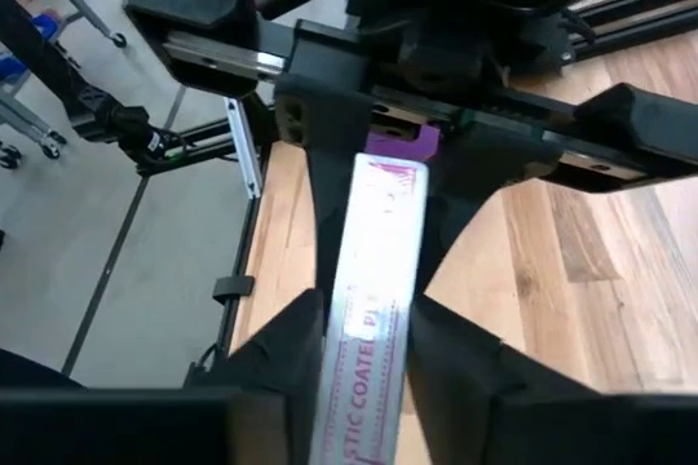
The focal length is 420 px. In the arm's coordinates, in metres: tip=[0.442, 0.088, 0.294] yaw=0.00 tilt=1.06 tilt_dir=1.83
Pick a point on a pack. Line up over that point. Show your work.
Pack: pixel (369, 273)
Where the gripper would land: (365, 306)
Gap right in the image ~ 0.005 m
Gap up in the image ~ 0.003 m
Image right, in the arm's axes = (cos(yaw), sin(yaw)) = (cos(0.00), sin(0.00)) = (1.000, 0.000)
Image up, in the arm's axes = (-sin(yaw), cos(yaw)) = (0.000, 1.000)
Move = gap right * image right + gap up * image up = 0.005 * (1.000, 0.000) + 0.003 * (0.000, 1.000) = (0.005, 0.003) m
New position = tip + move = (0.442, 0.088) + (0.005, 0.003) = (0.447, 0.091) m
Length of the move = sqrt(0.005**2 + 0.003**2) = 0.006 m
Lined up to begin with (within 0.02 m)? 0.006 < 0.02, so yes
